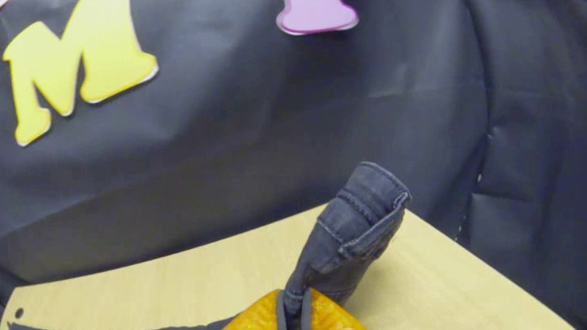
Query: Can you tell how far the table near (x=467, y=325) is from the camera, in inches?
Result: Roughly 6.9 inches.
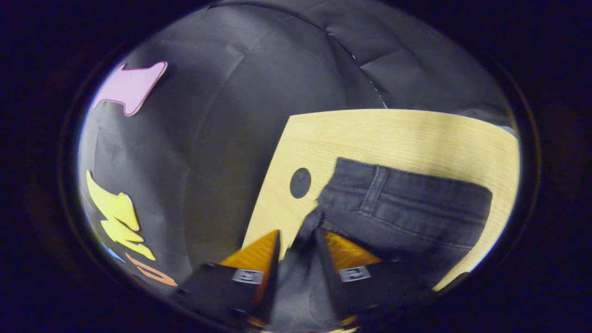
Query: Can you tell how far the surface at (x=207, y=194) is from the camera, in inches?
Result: Roughly 11.9 inches.
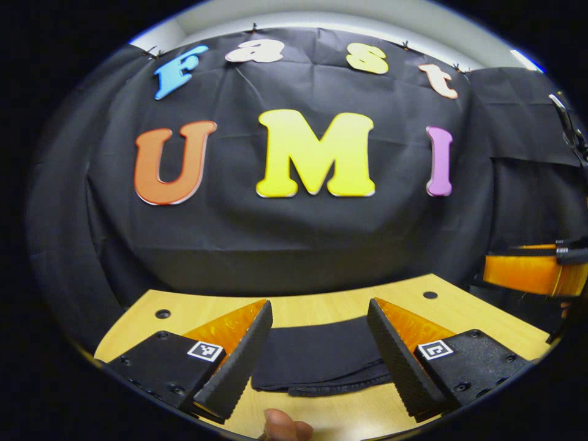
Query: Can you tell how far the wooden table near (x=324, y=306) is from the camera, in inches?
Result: Roughly 20.3 inches.
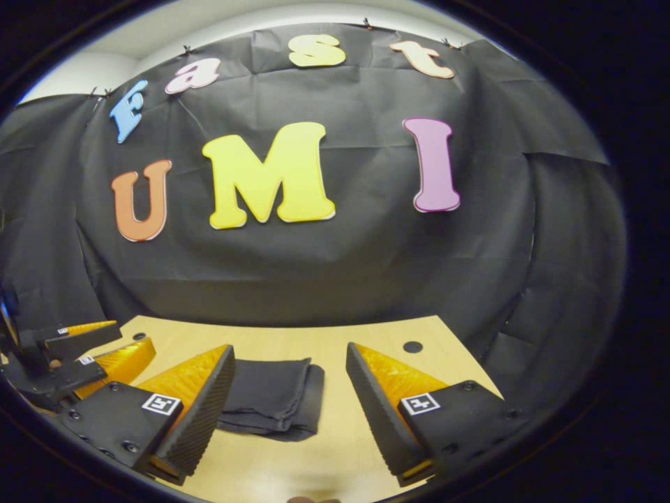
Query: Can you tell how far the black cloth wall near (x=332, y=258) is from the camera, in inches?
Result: Roughly 23.3 inches.
